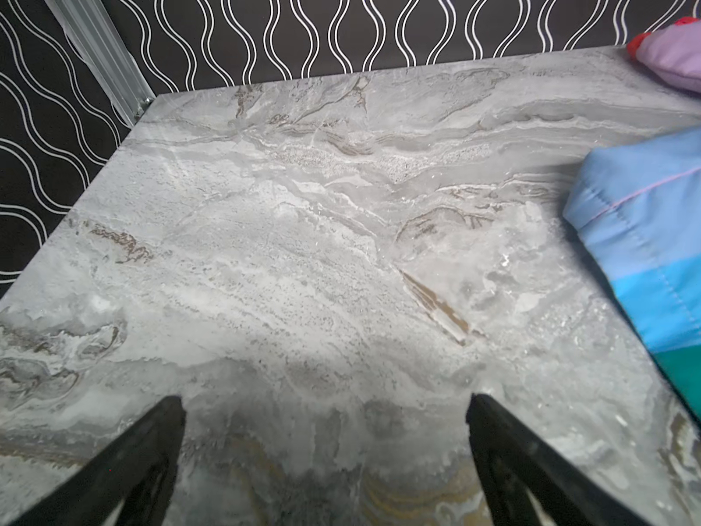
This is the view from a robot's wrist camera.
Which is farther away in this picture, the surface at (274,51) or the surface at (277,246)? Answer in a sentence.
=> The more distant is the surface at (274,51).
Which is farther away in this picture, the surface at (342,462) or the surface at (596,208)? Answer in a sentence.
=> The more distant is the surface at (596,208).
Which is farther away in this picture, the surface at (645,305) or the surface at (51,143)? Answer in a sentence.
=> The more distant is the surface at (51,143).
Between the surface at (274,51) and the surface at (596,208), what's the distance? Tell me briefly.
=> Straight line: 384 mm.
